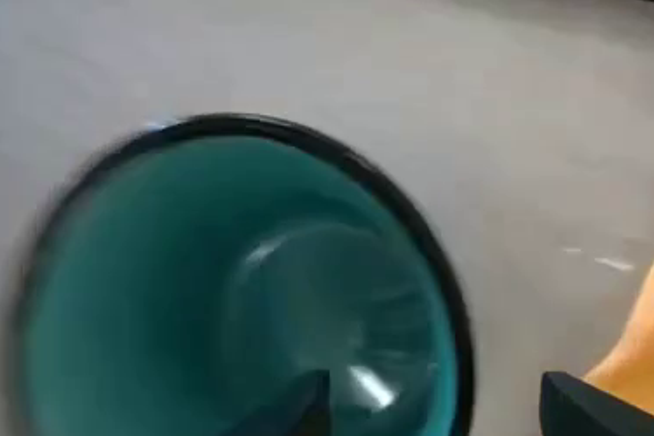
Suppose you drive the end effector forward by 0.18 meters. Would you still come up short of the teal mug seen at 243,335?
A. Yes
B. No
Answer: B. No
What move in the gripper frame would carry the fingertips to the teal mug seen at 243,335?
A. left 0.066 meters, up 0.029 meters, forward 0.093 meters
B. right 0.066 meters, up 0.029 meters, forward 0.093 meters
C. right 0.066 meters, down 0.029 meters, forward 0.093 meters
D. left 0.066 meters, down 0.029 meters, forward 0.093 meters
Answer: D. left 0.066 meters, down 0.029 meters, forward 0.093 meters
